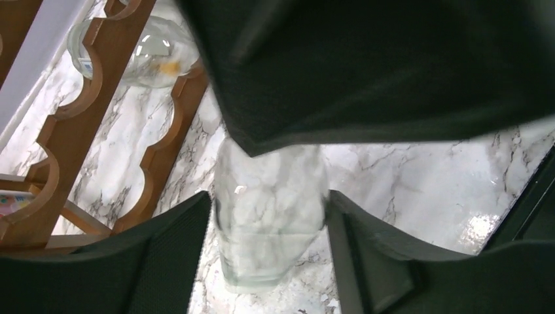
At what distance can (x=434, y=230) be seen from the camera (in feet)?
0.836

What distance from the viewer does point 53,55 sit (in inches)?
21.61

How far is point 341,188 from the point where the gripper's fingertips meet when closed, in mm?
161

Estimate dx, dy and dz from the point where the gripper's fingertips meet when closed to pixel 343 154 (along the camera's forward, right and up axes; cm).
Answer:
(15.0, 7.4, 2.5)

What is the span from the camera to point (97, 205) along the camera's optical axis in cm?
41.4

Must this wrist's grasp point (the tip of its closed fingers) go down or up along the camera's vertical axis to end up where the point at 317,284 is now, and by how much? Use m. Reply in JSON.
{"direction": "down", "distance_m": 0.105}

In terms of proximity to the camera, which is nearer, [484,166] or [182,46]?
[484,166]

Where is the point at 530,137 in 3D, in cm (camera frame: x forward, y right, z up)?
(24.3, 21.7, 2.0)

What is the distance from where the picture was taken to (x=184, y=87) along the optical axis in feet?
1.147

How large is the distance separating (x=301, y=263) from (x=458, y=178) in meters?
0.171

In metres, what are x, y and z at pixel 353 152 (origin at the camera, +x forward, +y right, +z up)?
(0.296, 0.077, 0.009)

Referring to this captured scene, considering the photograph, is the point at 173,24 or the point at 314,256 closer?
the point at 314,256

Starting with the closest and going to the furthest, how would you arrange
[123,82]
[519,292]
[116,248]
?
[519,292] → [116,248] → [123,82]

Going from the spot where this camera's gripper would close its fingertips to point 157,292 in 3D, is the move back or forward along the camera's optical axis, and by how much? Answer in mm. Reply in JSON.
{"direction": "back", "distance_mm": 66}

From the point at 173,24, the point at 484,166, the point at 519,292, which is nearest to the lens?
the point at 519,292

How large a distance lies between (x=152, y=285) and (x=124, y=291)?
1.6 cm

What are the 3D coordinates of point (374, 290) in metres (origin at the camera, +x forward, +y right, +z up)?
(0.078, 0.026, -0.036)

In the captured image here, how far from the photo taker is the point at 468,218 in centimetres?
24.8

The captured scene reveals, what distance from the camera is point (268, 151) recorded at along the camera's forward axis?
8.1cm

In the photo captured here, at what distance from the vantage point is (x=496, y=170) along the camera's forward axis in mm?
247

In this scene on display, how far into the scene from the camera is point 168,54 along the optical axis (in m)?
0.399

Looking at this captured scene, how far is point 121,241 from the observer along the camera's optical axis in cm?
8.1

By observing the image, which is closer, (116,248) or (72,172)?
(116,248)

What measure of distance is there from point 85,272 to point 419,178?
0.900 ft

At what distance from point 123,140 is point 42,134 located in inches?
7.14

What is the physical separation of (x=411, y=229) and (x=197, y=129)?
0.914ft

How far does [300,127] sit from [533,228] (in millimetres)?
267
